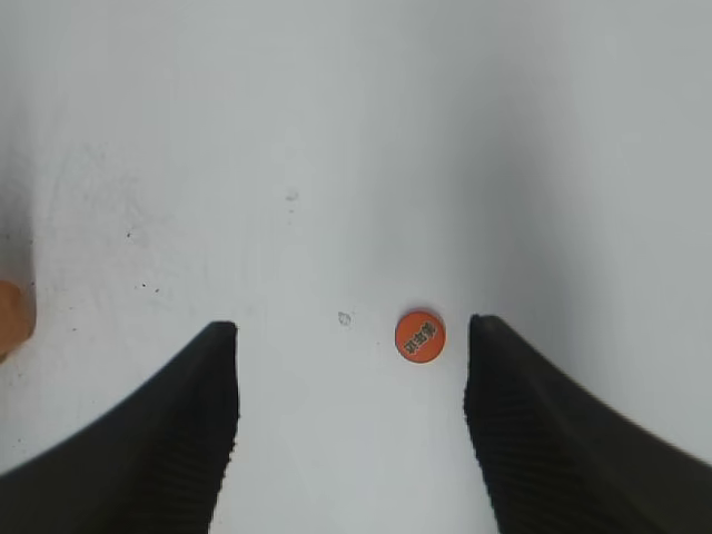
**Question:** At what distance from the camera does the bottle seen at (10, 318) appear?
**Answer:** 347 mm

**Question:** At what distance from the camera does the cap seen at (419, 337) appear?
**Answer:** 311 mm

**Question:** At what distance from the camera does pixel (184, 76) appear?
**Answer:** 357 mm

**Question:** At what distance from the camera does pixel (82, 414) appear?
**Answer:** 350 mm

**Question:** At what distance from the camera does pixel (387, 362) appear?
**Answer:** 325 mm

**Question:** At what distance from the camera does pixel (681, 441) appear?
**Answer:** 299 mm

